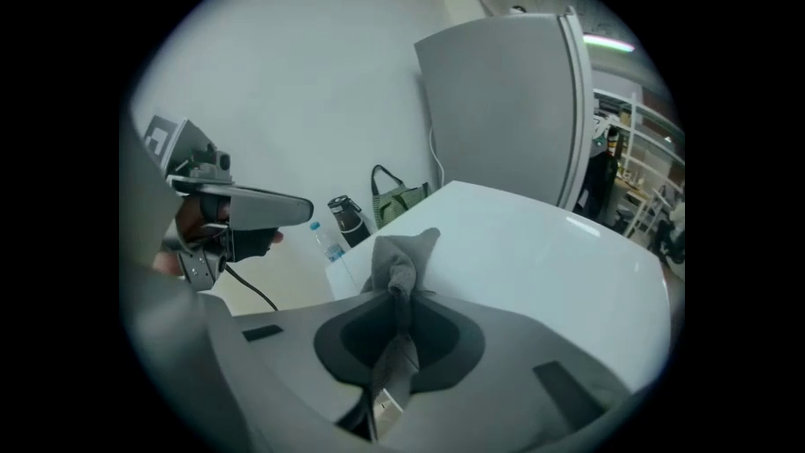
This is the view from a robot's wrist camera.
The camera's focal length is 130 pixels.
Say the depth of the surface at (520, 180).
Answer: Measured from the camera, the surface at (520, 180) is 36.2 cm away.
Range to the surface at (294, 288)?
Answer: Looking through the camera, the surface at (294, 288) is about 42.5 cm away.
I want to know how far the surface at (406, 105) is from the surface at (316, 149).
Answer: A string stretched from the surface at (406, 105) to the surface at (316, 149) would measure 43.8 cm.
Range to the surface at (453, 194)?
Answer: The depth of the surface at (453, 194) is 24.9 cm.
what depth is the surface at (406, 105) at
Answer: Relative to the camera, the surface at (406, 105) sits at a depth of 49.1 cm.
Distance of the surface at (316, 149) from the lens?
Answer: In camera coordinates, the surface at (316, 149) has a depth of 36.9 cm.
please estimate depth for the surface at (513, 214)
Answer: Looking through the camera, the surface at (513, 214) is about 17.3 cm away.
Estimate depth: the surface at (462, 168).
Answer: The camera sees the surface at (462, 168) at a depth of 50.7 cm.
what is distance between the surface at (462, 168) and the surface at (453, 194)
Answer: The Euclidean distance from the surface at (462, 168) to the surface at (453, 194) measures 34.6 cm.
